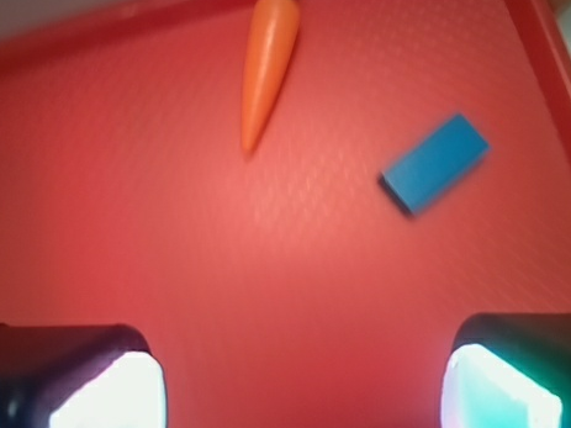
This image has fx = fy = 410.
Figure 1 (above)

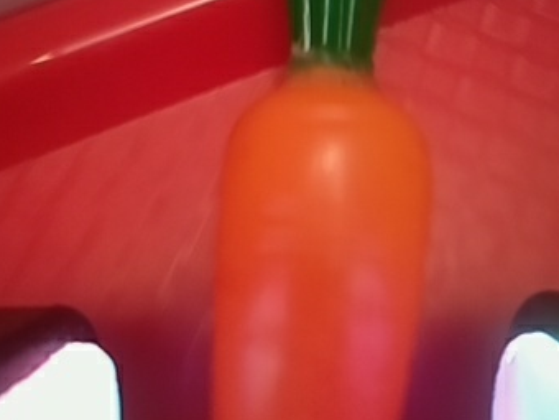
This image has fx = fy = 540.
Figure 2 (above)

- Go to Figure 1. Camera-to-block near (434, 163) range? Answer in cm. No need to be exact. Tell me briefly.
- I'd say 24 cm.
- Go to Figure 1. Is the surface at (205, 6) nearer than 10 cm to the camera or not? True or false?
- False
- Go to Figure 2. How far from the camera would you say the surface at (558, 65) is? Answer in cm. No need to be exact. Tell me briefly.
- 11 cm or so.
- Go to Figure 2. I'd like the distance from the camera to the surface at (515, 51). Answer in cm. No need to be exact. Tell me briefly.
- Around 11 cm.
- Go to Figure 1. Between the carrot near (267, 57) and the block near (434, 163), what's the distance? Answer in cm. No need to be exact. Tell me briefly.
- Just about 12 cm.
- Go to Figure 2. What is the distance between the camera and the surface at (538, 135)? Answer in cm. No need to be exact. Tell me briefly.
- It's roughly 11 cm from the lens.
